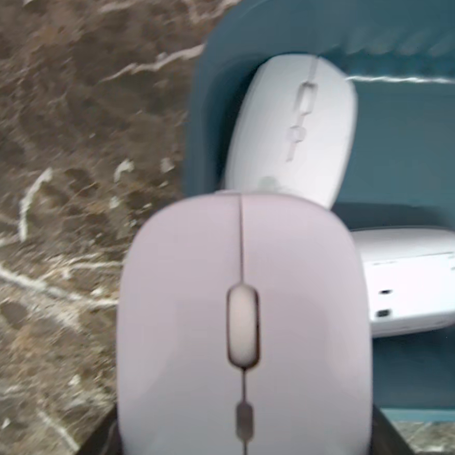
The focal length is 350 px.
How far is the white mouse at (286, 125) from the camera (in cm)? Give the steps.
Actual size ≈ 6.0 cm
Edge pixels: (238, 116), (353, 138)
Size in the image = √((353 - 238)² + (138 - 116)²) = 117 px
Distance from the camera = focal length × actual size / size in the image = 350 × 6.0 / 117 = 17.9 cm
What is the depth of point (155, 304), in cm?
7.6
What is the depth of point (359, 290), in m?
0.076
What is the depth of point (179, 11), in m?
0.194
